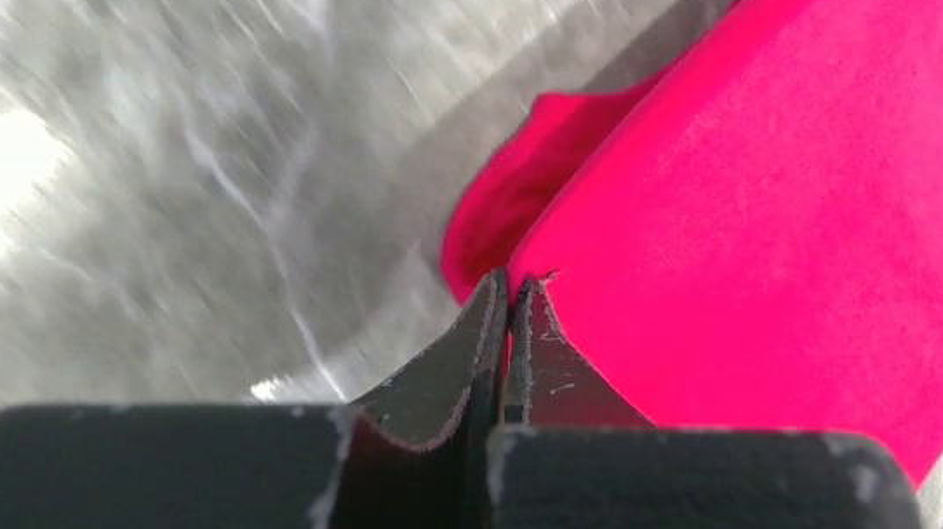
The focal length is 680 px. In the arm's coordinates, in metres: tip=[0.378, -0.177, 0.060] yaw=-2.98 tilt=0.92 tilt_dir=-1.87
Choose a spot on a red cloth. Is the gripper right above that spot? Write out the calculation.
Red cloth: pixel (802, 232)
Where the gripper would land: (438, 264)
Offset right in the image ≈ 0.135 m
Offset up in the image ≈ 0.003 m
Image right, in the arm's axes = (cos(yaw), sin(yaw)) = (cos(-2.98), sin(-2.98)) = (-0.987, -0.161)
Image up, in the arm's axes = (-sin(yaw), cos(yaw)) = (0.161, -0.987)
Move = offset right · image right + offset up · image up = 0.135 · (-0.987, -0.161) + 0.003 · (0.161, -0.987) = (-0.133, -0.025) m
New position = tip + move = (0.378, -0.177) + (-0.133, -0.025) = (0.245, -0.202) m
Length of the move = √((-0.133)² + (-0.025)²) = 0.135 m
Lined up (within 0.02 m)? 0.135 ≥ 0.02, so no
